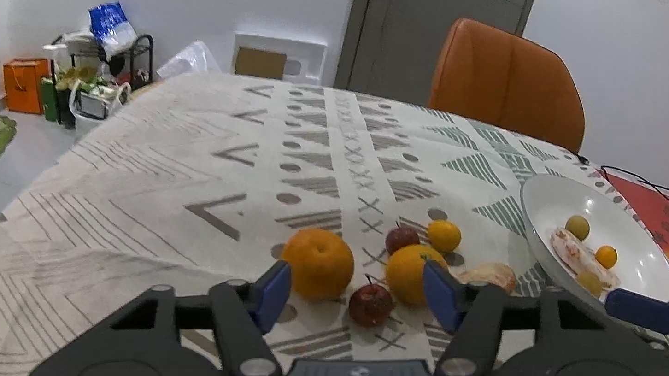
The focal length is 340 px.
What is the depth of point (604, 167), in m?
0.581
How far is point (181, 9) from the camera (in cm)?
138.3
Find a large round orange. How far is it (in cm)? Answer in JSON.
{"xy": [319, 263], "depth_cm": 18.1}
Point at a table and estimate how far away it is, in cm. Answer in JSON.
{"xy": [155, 164], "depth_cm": 25.4}
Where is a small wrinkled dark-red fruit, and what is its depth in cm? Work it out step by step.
Location: (370, 305)
Endpoints: (353, 292), (388, 318)
Size in pixels = √((388 - 353)² + (318 - 292)²) = 44 px
Real size ≈ 2.5 cm
Depth = focal length × real size / size in pixels = 340 × 2.5 / 44 = 19.3 cm
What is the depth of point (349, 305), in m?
0.198
